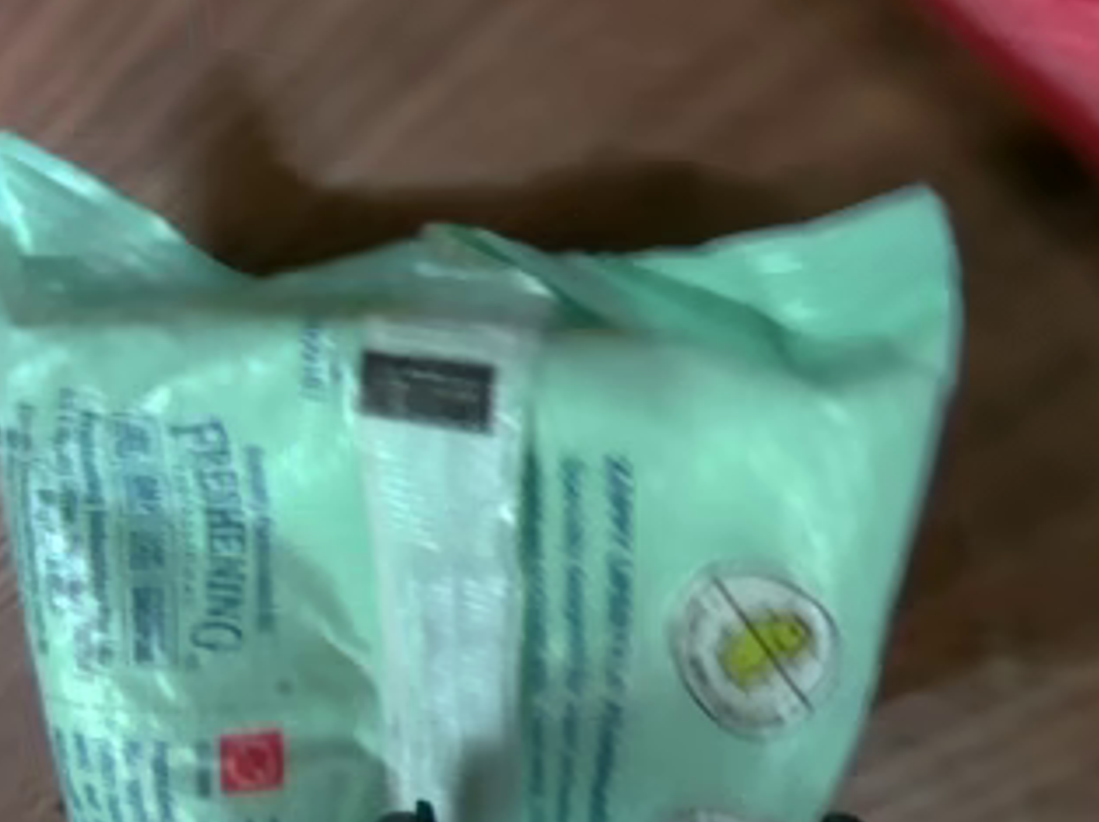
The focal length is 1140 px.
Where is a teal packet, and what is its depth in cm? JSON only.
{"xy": [467, 494], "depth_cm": 8.7}
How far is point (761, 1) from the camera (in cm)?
9.4
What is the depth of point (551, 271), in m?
0.094
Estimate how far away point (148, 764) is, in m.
0.099
